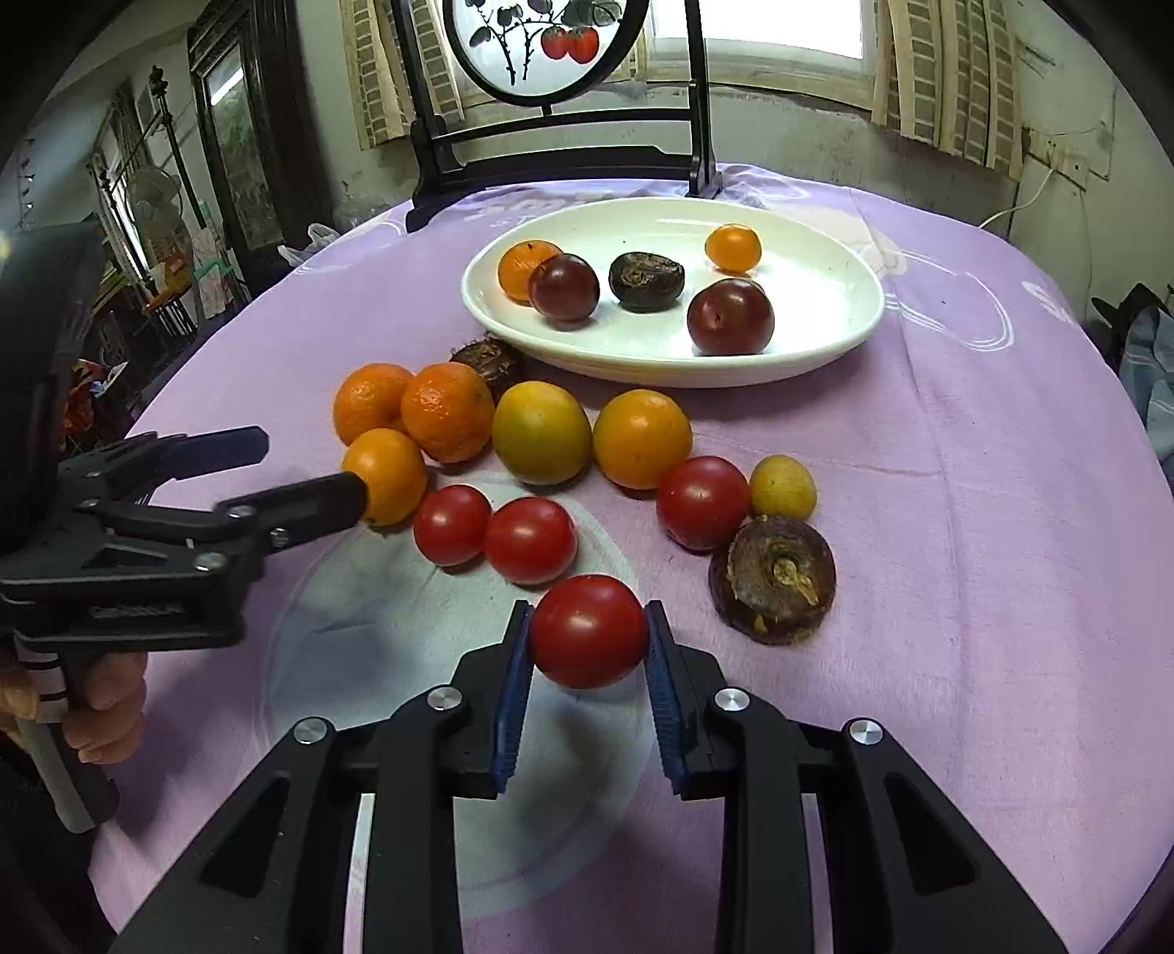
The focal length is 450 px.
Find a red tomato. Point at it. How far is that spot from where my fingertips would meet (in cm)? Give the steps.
Where the fingertips would meet: pixel (593, 625), depth ≈ 12.9 cm
Red tomato: pixel (588, 637), depth ≈ 10.3 cm
Ahead = object depth − fingertip depth = 10.3 − 12.9 = -2.6 cm
Right of the fingertips ≈ -0.1 cm
Down from the fingertips ≈ -0.4 cm
Total distance = √(ahead² + right² + down²) = √((-2.6)² + (-0.1)² + (-0.4)²) = 2.6 cm
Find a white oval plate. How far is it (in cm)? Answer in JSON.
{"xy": [825, 296], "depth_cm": 23.8}
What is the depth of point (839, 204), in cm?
34.2
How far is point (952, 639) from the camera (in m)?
0.117
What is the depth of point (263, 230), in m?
1.108
